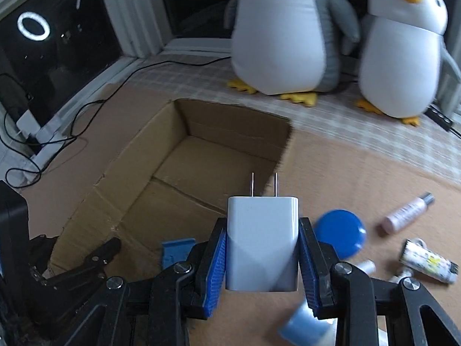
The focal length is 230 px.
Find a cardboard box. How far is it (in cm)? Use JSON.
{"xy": [168, 186], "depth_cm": 25.9}
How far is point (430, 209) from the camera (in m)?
0.210
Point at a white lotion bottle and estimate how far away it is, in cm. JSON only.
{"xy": [407, 214], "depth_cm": 19.4}
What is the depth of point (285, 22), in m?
0.254
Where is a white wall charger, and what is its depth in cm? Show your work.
Pixel: (262, 251)
Opposite edges: (227, 232), (298, 233)
Apparent size = sqrt((298 - 227)**2 + (233 - 232)**2) = 71 px
Actual size ~ 3.3 cm
Depth = focal length * actual size / apparent size = 230 * 3.3 / 71 = 10.7 cm
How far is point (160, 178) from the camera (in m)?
0.265
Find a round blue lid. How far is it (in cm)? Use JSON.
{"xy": [338, 228], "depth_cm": 20.2}
